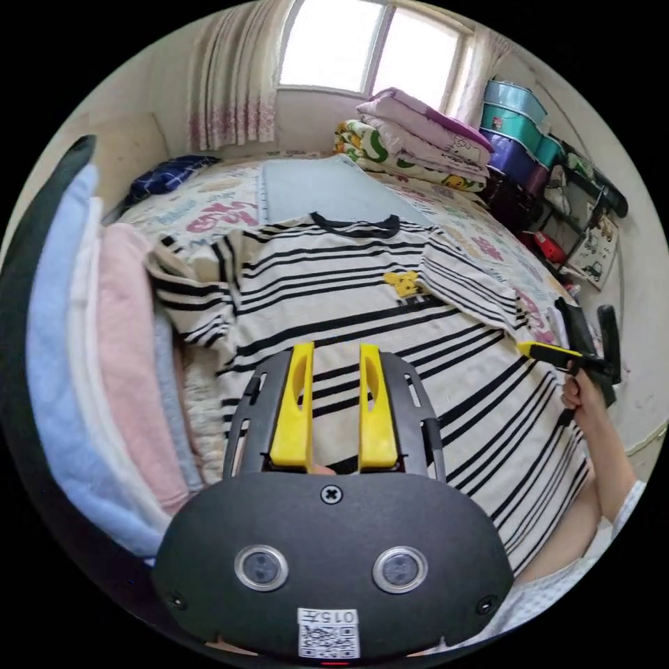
Between the spot at pixel (x=406, y=444) and the spot at pixel (x=327, y=401), the lens is nearest to the spot at pixel (x=406, y=444).
Between the spot at pixel (x=339, y=270) and the spot at pixel (x=198, y=369), the more distant from the lens is the spot at pixel (x=339, y=270).
The camera is separated from the spot at pixel (x=492, y=409) by 8.3 inches.
The camera sees the spot at pixel (x=374, y=417) at a depth of 3.0 inches.
